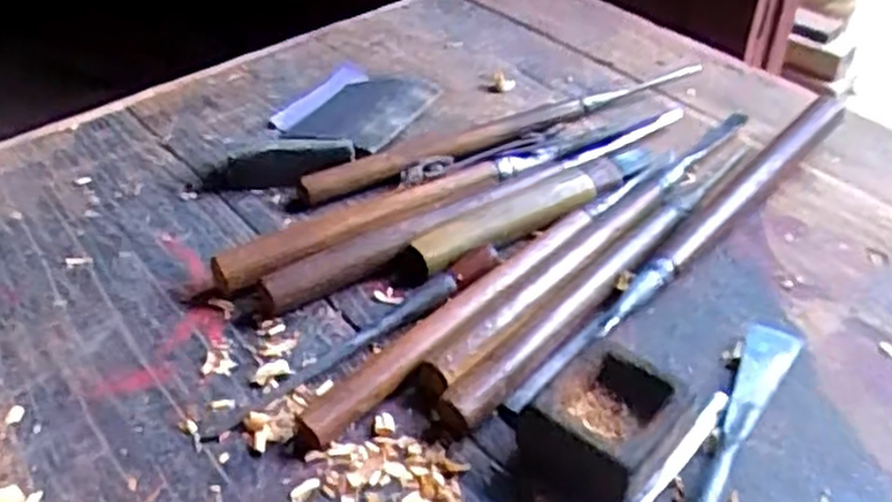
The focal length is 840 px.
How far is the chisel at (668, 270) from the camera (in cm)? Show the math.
Edges: (507, 410), (842, 100)
Real size ≈ 21.2 cm
Size in the image = √((842 - 507)² + (410 - 100)²) = 456 px
Distance = focal length × real size / size in the image = 840 × 21.2 / 456 = 39.1 cm
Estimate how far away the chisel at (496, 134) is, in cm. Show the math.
Edges: (301, 192), (693, 63)
Real size ≈ 22.9 cm
Size in the image = √((693 - 301)² + (192 - 63)²) = 413 px
Distance = focal length × real size / size in the image = 840 × 22.9 / 413 = 46.6 cm
